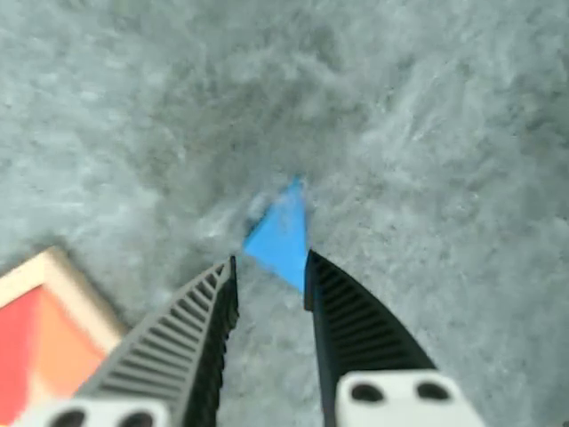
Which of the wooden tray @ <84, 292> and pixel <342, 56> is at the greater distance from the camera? The wooden tray @ <84, 292>
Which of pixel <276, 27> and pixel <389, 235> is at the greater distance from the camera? Pixel <389, 235>
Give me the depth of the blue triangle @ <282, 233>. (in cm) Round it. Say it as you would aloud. Fifteen centimetres
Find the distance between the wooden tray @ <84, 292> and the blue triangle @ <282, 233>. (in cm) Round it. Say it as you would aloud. Eight centimetres
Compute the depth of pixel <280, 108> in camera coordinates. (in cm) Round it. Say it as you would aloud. Thirteen centimetres
